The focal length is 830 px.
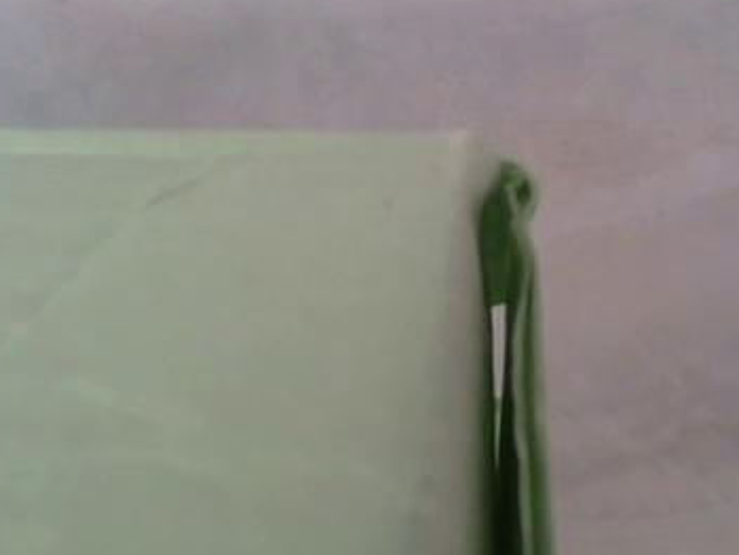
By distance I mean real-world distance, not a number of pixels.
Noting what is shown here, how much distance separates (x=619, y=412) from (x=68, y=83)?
0.820ft

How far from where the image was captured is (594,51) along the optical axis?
0.237 m

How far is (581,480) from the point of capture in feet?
0.627

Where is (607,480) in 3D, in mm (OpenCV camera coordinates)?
(56, 48, 188)

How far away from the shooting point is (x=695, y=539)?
17.4 centimetres

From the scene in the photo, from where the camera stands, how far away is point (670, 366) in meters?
0.192

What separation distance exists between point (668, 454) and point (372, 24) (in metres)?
0.171

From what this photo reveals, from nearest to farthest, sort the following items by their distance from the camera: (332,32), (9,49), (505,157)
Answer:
(505,157), (332,32), (9,49)

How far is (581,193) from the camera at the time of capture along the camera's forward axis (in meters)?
0.221

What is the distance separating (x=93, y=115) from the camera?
324 millimetres

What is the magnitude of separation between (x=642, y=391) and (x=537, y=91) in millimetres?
96

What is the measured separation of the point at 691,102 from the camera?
217 millimetres

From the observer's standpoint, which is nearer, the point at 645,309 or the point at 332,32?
the point at 645,309

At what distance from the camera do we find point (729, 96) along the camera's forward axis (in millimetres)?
213

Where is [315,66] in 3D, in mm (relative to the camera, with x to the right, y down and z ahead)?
(-17, -70, 284)

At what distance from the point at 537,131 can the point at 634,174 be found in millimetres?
32

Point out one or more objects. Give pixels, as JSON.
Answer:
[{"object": "green sheet", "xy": [127, 473]}]
